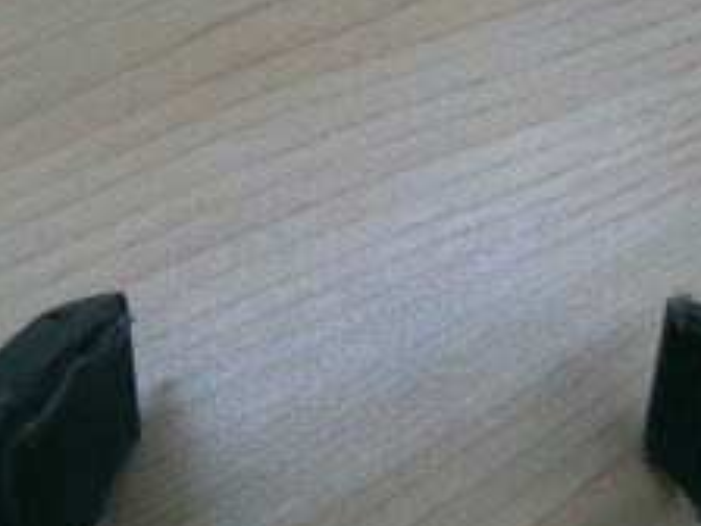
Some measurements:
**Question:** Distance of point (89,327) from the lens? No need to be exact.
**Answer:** 8cm

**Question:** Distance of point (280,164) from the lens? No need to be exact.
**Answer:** 13cm

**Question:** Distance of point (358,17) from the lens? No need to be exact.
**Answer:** 15cm

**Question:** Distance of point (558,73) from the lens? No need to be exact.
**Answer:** 15cm

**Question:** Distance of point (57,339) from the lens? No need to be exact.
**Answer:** 8cm

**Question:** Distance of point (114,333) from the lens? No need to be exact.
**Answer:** 8cm

